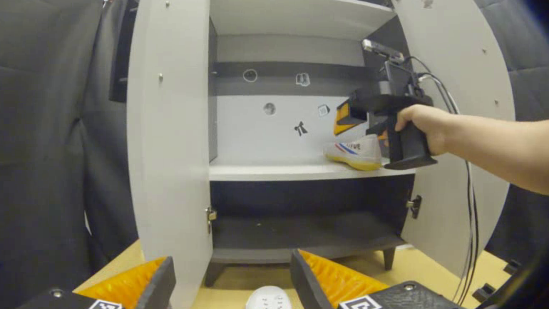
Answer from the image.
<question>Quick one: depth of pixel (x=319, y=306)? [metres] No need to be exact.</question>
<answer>0.09 m</answer>
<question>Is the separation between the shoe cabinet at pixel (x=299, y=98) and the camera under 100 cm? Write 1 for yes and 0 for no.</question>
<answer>1</answer>
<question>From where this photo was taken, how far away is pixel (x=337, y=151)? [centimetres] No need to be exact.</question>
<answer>55 cm</answer>
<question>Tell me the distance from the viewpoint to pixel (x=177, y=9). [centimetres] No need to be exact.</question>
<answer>22 cm</answer>
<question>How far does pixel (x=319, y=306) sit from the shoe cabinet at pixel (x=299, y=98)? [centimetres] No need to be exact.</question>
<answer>67 cm</answer>
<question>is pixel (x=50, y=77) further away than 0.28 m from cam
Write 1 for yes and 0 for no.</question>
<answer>1</answer>
